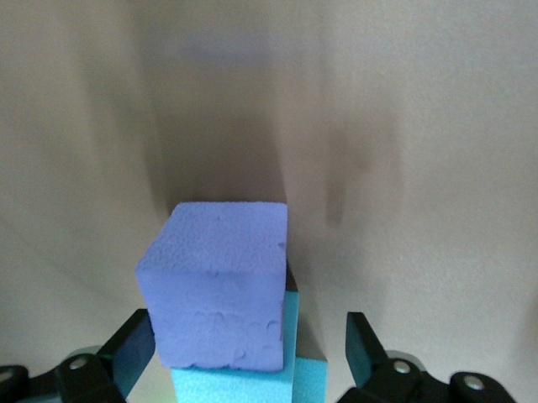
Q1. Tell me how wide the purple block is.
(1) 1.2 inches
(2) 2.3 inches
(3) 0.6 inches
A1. 2

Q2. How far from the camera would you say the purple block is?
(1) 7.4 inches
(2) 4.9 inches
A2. 2

